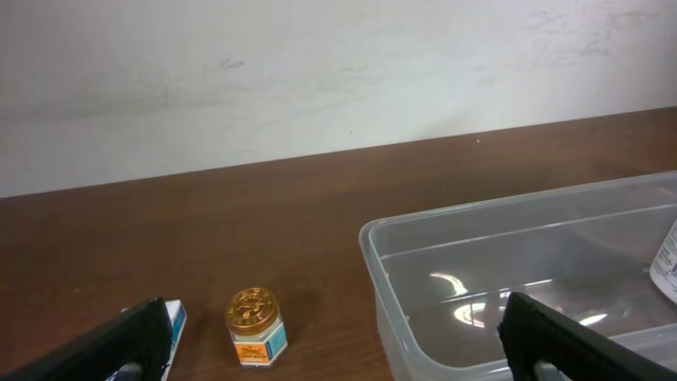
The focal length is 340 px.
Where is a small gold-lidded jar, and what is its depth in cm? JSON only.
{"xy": [255, 323], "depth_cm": 24.6}
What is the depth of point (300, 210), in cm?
46.7
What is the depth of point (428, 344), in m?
0.275
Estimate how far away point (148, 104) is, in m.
0.540
